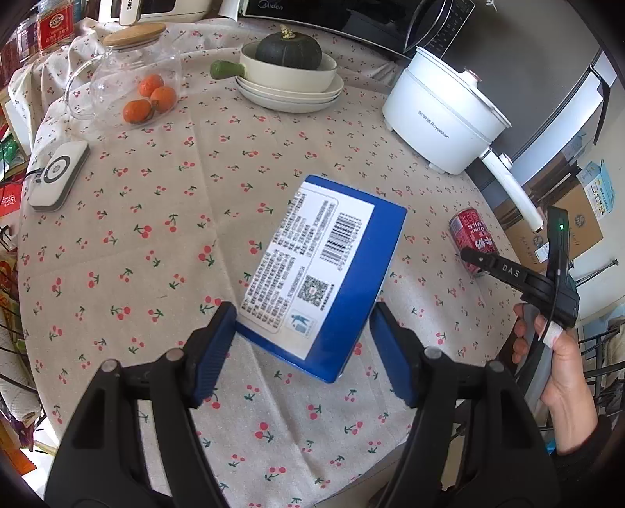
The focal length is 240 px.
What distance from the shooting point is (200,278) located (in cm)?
18.1

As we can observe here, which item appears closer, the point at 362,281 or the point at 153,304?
the point at 362,281

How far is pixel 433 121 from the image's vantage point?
12.35 inches

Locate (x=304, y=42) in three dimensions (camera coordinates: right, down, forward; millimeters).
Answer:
(3, -292, 253)

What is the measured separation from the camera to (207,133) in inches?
10.04

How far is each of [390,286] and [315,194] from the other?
16.1cm

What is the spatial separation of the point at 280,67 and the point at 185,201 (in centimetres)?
20.9

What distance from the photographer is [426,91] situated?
0.293 metres

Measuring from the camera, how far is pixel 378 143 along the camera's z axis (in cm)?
35.2

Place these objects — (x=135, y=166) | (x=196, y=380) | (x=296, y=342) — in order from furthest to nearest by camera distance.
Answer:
(x=135, y=166)
(x=296, y=342)
(x=196, y=380)

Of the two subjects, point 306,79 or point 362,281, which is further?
point 306,79

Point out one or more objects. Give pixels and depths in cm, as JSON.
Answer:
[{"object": "can", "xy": [471, 231], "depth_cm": 26.8}, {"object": "blue box", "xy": [332, 266], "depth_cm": 10.2}, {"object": "cherry-print tablecloth", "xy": [137, 254], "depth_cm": 16.9}, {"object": "dark squash", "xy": [289, 51], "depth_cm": 25.1}]

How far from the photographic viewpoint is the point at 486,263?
205mm

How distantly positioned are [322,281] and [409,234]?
0.211m

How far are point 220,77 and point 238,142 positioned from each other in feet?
0.358

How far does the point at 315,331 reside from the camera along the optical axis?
93mm

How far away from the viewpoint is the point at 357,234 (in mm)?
106

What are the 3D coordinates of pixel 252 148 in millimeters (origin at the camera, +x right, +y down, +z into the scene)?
(-59, -116, 265)
